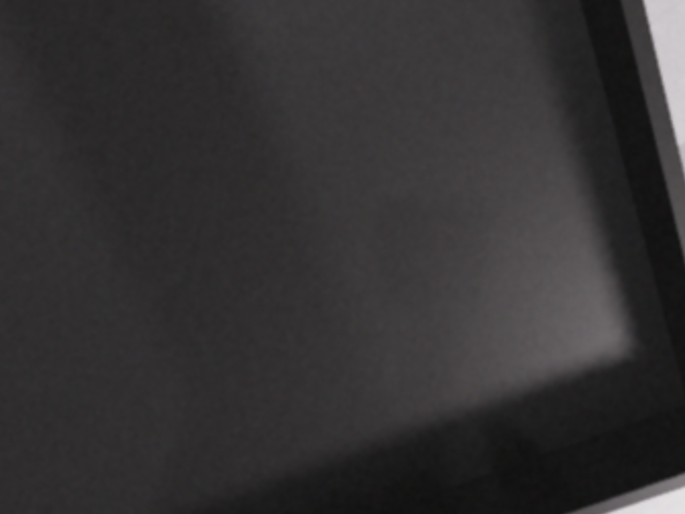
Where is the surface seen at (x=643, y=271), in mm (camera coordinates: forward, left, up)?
(258, -94, -5)

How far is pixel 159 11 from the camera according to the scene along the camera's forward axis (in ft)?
0.743

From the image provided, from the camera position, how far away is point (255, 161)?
24.1 cm

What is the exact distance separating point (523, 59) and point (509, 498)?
0.138 metres

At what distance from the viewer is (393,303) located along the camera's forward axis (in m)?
0.258

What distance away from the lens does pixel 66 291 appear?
0.252 m

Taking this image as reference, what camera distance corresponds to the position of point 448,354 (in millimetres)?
265

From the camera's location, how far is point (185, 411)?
268mm

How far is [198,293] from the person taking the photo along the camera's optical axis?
25.4 cm

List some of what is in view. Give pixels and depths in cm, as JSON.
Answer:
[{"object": "tray", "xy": [163, 240], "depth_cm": 24.8}]

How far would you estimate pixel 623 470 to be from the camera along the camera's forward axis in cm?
25.7

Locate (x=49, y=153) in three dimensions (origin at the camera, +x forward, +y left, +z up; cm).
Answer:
(23.8, 8.5, 3.0)
